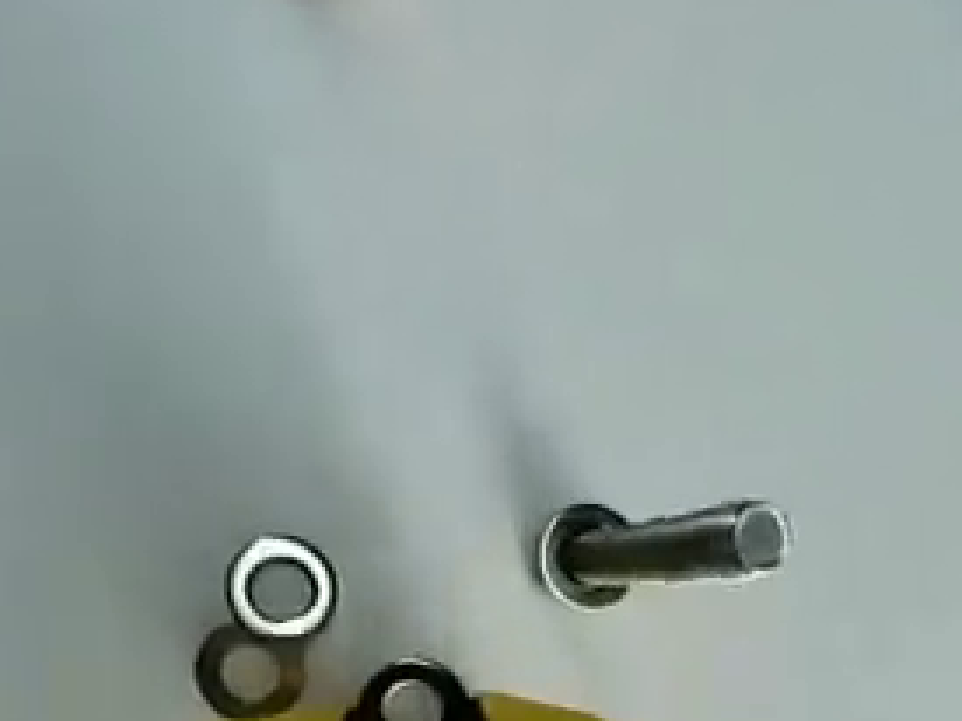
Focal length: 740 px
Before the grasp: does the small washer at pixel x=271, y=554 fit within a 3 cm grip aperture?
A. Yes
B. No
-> A.
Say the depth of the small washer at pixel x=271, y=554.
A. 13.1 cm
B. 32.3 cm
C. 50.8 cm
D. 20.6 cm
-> A.
